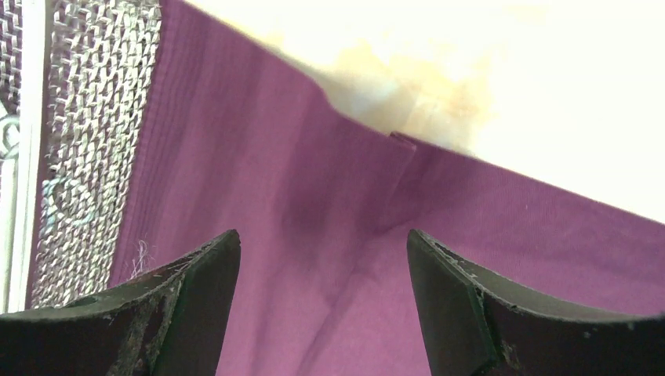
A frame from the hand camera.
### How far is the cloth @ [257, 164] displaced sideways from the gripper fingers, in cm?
Looks like 3.4 cm to the left.

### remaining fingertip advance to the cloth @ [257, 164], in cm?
4.0 cm forward.

